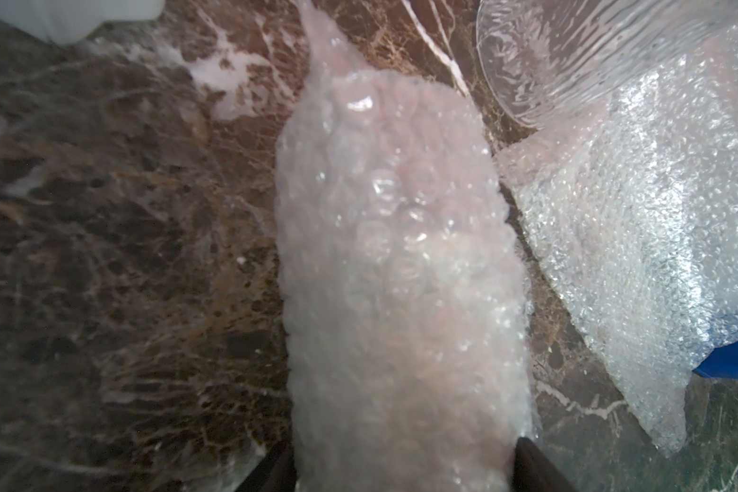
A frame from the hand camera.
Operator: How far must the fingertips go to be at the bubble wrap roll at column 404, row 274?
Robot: about 2.1 inches
